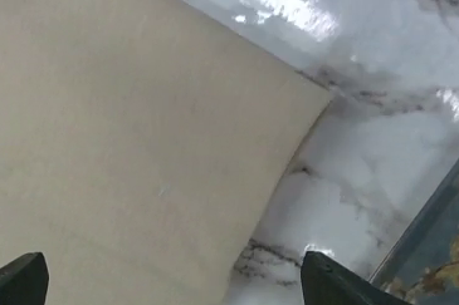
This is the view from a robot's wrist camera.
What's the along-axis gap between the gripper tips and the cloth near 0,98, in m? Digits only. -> 0.177
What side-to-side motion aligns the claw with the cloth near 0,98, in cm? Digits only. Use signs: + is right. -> -11.8
